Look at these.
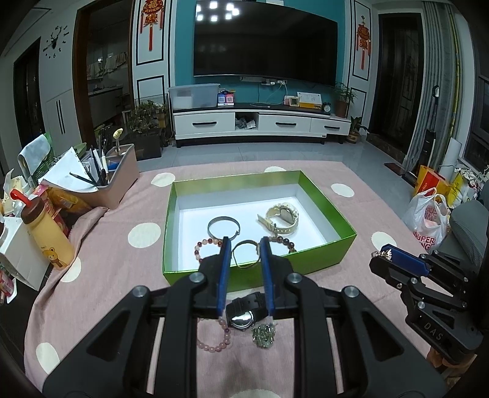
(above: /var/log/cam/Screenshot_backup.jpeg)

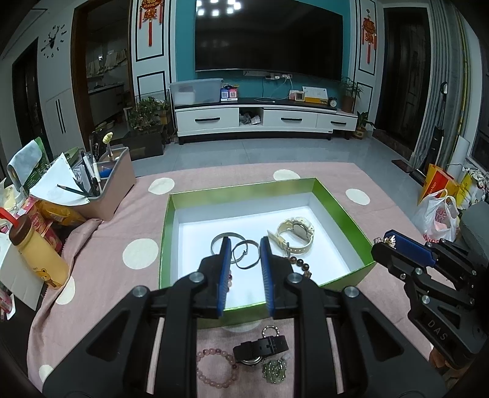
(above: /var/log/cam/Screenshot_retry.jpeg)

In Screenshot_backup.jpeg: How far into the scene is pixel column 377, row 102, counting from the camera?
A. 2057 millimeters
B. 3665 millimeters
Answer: A
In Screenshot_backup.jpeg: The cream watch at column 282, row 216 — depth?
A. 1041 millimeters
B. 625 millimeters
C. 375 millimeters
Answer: C
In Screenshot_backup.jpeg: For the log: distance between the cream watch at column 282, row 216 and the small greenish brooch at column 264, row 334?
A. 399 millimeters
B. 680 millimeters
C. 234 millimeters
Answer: C
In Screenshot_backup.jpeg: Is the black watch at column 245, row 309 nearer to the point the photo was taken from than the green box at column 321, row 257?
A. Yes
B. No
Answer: A
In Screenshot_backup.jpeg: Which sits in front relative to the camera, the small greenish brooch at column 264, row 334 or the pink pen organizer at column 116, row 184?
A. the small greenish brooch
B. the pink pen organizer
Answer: A
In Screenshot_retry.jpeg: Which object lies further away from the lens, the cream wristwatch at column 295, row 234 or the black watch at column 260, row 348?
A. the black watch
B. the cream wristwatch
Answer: B
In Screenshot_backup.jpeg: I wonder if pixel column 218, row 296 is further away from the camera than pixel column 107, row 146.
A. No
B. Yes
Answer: A
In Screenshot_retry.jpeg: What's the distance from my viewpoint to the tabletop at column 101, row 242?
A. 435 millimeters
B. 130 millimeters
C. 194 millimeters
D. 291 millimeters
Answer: D
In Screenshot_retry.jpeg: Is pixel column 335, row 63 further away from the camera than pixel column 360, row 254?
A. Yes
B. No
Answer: A
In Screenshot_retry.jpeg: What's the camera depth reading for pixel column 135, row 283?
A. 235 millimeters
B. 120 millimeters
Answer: A
